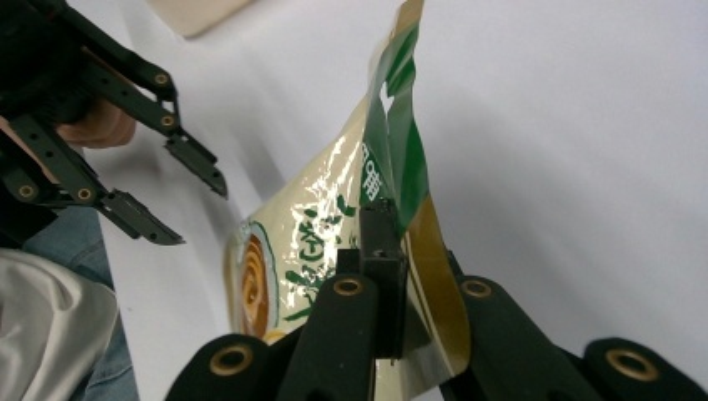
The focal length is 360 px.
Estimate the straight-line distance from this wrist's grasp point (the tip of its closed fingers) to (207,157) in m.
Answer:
0.121

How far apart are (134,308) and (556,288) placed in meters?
0.244

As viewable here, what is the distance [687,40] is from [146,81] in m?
0.304

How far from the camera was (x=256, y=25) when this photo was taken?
34.4 centimetres

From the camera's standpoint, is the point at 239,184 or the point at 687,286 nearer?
the point at 687,286

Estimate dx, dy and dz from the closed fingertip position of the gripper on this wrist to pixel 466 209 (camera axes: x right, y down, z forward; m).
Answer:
(0.053, -0.001, 0.086)

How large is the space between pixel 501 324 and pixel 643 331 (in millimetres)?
135

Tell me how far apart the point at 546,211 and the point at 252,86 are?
240 mm

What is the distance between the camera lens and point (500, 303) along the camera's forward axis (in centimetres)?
6.8

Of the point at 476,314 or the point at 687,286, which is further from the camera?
the point at 687,286

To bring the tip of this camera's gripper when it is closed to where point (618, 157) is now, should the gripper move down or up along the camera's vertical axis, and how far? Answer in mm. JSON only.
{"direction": "up", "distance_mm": 29}

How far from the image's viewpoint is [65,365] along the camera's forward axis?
32.8 cm

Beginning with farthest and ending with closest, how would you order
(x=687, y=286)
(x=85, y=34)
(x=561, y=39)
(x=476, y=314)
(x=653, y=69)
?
(x=561, y=39) → (x=653, y=69) → (x=85, y=34) → (x=687, y=286) → (x=476, y=314)

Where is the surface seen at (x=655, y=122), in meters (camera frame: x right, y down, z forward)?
(0.160, -0.041, 0.190)

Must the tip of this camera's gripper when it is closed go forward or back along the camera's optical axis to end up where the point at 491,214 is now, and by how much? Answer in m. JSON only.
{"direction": "forward", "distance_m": 0.080}

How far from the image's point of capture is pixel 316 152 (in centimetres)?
24.9

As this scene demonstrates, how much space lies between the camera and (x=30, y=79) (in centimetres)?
17.2

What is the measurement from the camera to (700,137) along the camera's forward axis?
0.592 ft

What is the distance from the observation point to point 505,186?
19.8 cm

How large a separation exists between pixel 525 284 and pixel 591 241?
0.038 meters

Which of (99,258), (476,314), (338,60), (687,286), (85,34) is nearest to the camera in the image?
(476,314)

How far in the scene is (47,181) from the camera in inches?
6.98

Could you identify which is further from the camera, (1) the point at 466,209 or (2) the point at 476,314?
(1) the point at 466,209

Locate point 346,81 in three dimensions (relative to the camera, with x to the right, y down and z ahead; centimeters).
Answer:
(-0.5, -9.0, 27.3)

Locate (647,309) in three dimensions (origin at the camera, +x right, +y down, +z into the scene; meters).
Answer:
(0.125, 0.047, 0.153)

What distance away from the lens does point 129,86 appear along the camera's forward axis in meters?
0.188

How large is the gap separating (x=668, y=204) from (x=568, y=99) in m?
0.077
